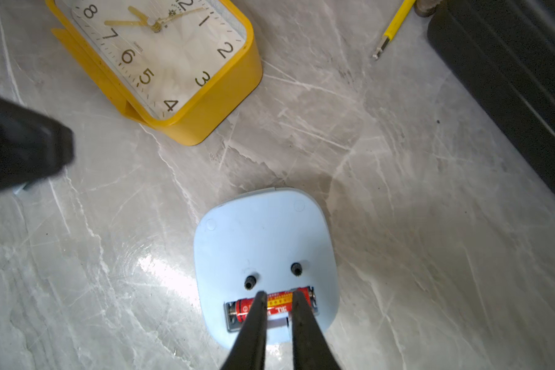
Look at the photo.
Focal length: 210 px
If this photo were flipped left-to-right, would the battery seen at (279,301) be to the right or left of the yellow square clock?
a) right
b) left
b)
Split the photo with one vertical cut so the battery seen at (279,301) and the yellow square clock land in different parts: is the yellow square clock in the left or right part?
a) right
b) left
b)
